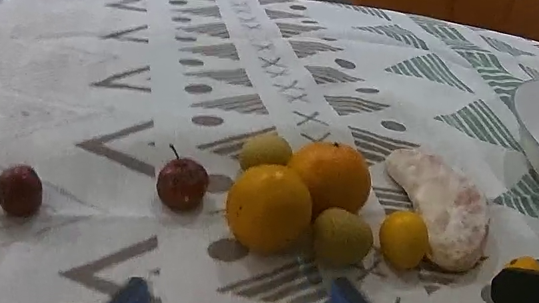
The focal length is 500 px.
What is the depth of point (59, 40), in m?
0.382
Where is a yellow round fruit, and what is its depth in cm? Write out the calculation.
Position in the image: (270, 204)
Edge pixels: (238, 241), (297, 176)
Apparent size = sqrt((297 - 238)**2 + (241 - 176)**2) = 88 px
True size ~ 3.8 cm
Depth = focal length * true size / apparent size = 500 * 3.8 / 88 = 21.6 cm
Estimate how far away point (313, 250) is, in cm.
22.7
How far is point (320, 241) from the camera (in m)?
0.215
